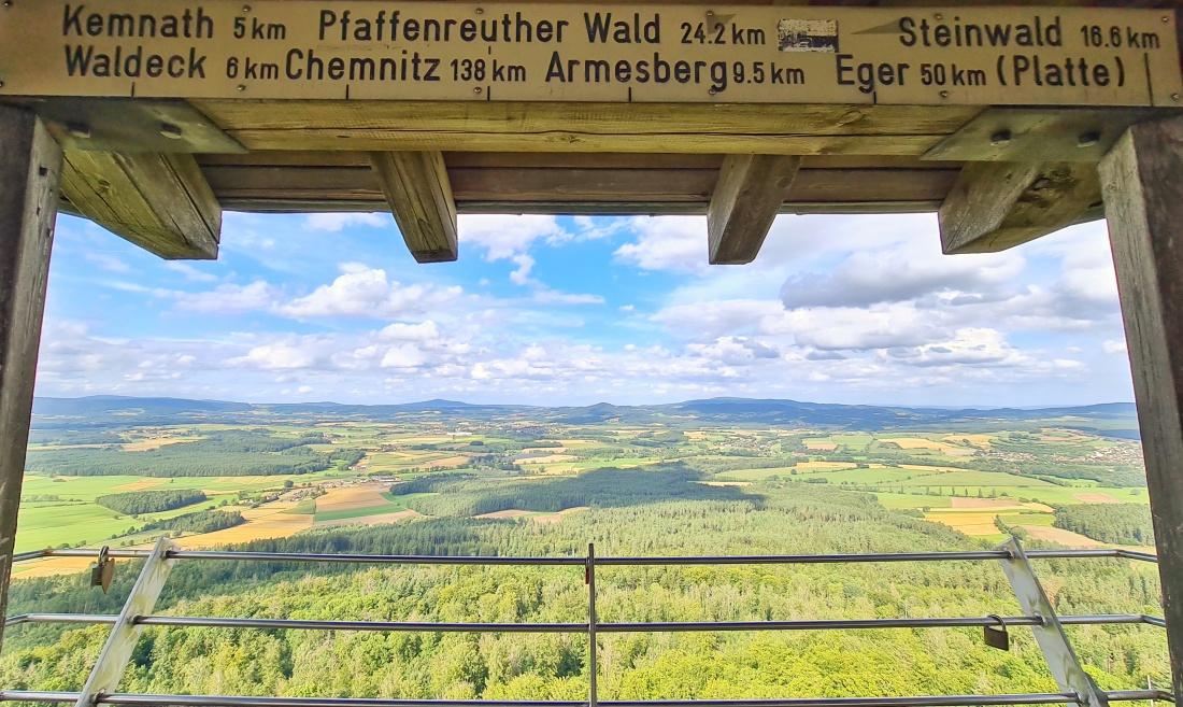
Compute the real length of the horizontal metal rail bar @ (x=378, y=556). Measure in m. No need to be exact.

Roughly 2.00 m

